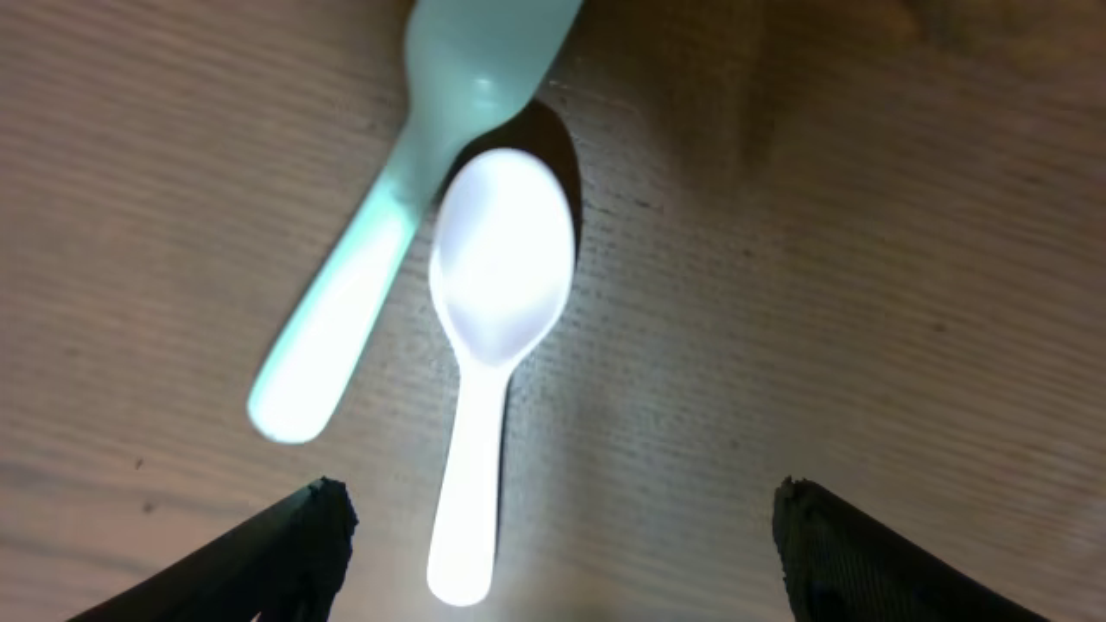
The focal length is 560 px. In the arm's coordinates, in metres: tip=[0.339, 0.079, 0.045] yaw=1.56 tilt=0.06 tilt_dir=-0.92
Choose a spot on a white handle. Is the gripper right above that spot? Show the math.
White handle: at (462, 541)
Spot straight below the gripper: (564, 338)
Error right in the image ≈ -0.031 m
Error up in the image ≈ -0.074 m
Image right, in the arm's axes = (cos(yaw), sin(yaw)) = (cos(1.56), sin(1.56)) = (0.011, 1.000)
Image up, in the arm's axes = (-sin(yaw), cos(yaw)) = (-1.000, 0.011)
Move = error right · image right + error up · image up = -0.031 · (0.011, 1.000) + (-0.074) · (-1.000, 0.011) = (0.074, -0.032) m
Target = tip + move = (0.339, 0.079) + (0.074, -0.032) = (0.413, 0.047) m
Length of the move = √(0.074² + (-0.032)²) = 0.081 m
Lined up (within 0.02 m)? 0.081 ≥ 0.02, so no
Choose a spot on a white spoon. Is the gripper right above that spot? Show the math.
White spoon: at (505, 239)
Spot straight below the gripper: (564, 338)
Error right in the image ≈ -0.012 m
Error up in the image ≈ 0.031 m
Image right, in the arm's axes = (cos(yaw), sin(yaw)) = (cos(1.56), sin(1.56)) = (0.011, 1.000)
Image up, in the arm's axes = (-sin(yaw), cos(yaw)) = (-1.000, 0.011)
Move = error right · image right + error up · image up = -0.012 · (0.011, 1.000) + 0.031 · (-1.000, 0.011) = (-0.031, -0.012) m
Target = tip + move = (0.339, 0.079) + (-0.031, -0.012) = (0.308, 0.067) m
Length of the move = √((-0.031)² + (-0.012)²) = 0.033 m
Lined up (within 0.02 m)? 0.033 ≥ 0.02, so no
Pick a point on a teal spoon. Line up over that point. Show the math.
Teal spoon: at (481, 45)
Spot straight below the gripper: (564, 338)
Error right in the image ≈ -0.016 m
Error up in the image ≈ 0.070 m
Image right, in the arm's axes = (cos(yaw), sin(yaw)) = (cos(1.56), sin(1.56)) = (0.011, 1.000)
Image up, in the arm's axes = (-sin(yaw), cos(yaw)) = (-1.000, 0.011)
Move = error right · image right + error up · image up = -0.016 · (0.011, 1.000) + 0.070 · (-1.000, 0.011) = (-0.070, -0.015) m
Target = tip + move = (0.339, 0.079) + (-0.070, -0.015) = (0.269, 0.064) m
Length of the move = √((-0.070)² + (-0.015)²) = 0.072 m
Lined up already (within 0.02 m)? 0.072 ≥ 0.02, so no
